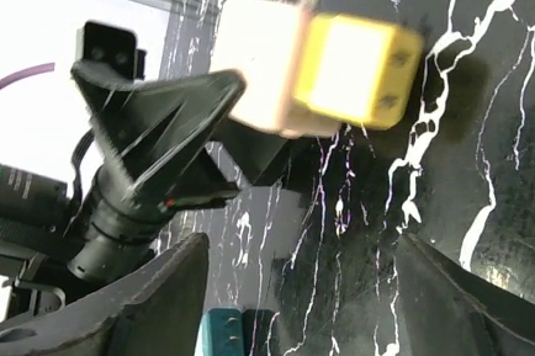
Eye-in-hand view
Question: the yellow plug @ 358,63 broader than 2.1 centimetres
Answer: Yes.

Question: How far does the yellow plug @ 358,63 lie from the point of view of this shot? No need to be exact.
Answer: 0.19 metres.

